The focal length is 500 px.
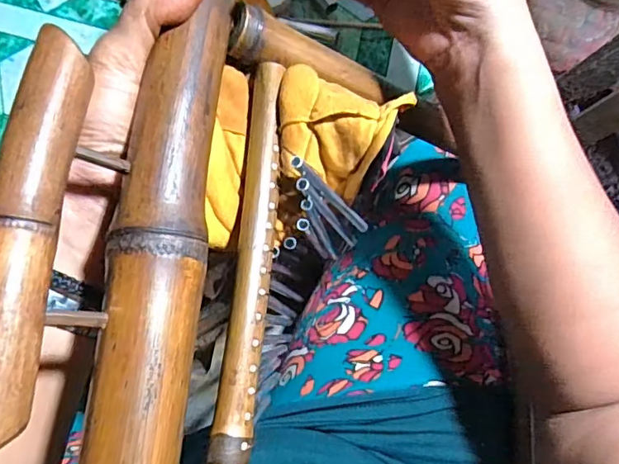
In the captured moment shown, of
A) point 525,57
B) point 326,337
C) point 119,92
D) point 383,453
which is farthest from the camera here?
point 326,337

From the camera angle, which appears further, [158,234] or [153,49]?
[153,49]

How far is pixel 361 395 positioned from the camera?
383mm

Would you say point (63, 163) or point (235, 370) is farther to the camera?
point (235, 370)

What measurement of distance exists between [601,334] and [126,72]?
0.270 m

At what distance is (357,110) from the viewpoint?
0.250 meters

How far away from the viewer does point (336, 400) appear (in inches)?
15.36

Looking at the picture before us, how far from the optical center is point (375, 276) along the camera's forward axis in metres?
0.417

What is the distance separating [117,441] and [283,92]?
0.180 meters

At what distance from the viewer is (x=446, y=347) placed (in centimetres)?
38.8

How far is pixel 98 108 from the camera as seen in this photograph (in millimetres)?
226

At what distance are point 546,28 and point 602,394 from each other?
59.0cm

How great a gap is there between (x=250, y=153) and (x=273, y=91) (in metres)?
0.036

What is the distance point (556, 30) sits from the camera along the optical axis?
676 millimetres

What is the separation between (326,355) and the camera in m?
0.416

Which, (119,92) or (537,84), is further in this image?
(537,84)

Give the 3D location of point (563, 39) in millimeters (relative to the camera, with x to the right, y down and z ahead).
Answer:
(349, -265, 674)

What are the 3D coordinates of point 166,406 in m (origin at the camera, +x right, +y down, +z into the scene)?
(-0.054, 0.066, 0.192)

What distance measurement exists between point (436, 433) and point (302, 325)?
15.1cm

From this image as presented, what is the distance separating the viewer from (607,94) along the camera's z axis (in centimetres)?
59.7

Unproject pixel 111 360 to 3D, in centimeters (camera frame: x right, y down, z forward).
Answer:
(-7.4, 4.8, 19.1)

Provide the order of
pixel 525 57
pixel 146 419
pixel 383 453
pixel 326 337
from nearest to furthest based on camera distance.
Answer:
pixel 146 419 → pixel 525 57 → pixel 383 453 → pixel 326 337

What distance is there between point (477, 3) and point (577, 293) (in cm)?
15.9
